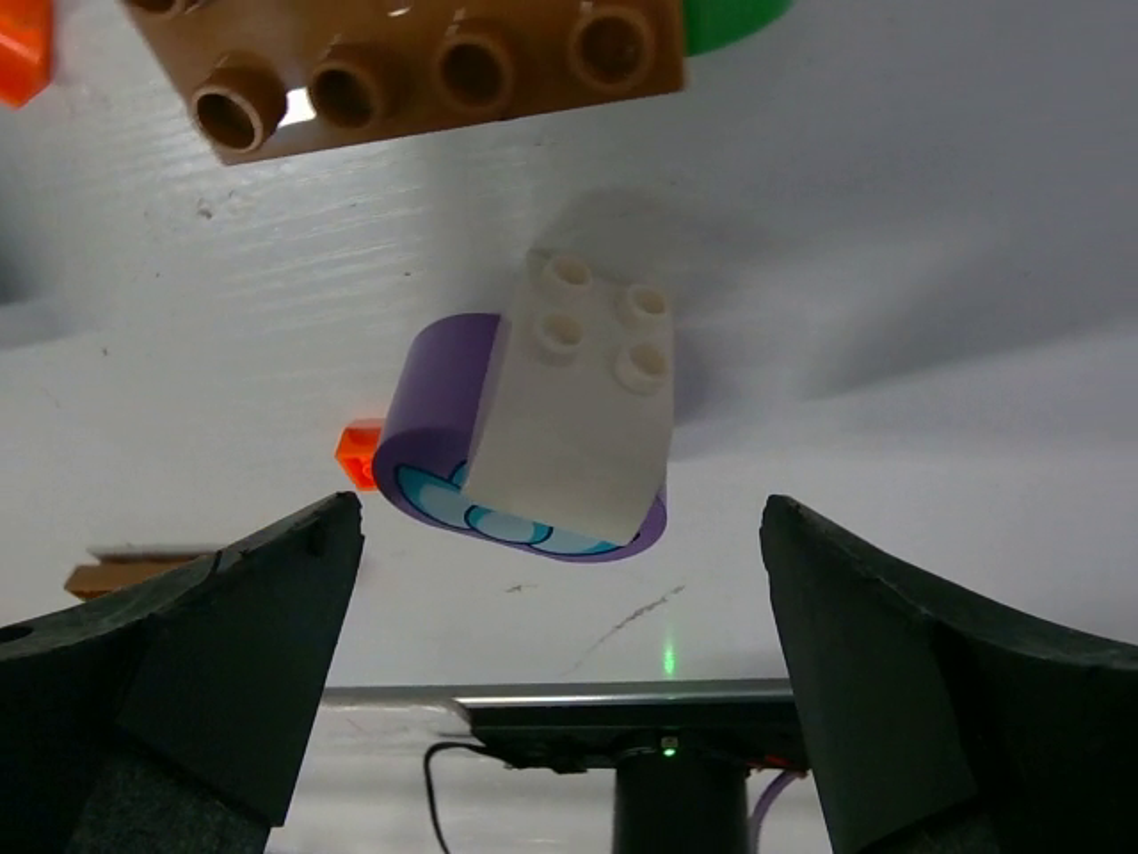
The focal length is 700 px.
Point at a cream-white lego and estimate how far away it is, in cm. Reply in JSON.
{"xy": [571, 445], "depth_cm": 11.8}
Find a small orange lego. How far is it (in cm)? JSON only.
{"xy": [358, 445], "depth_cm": 17.9}
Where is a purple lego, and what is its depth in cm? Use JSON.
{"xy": [429, 431], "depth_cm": 13.4}
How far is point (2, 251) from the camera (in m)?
0.145
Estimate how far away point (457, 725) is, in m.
0.348
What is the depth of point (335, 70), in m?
0.081
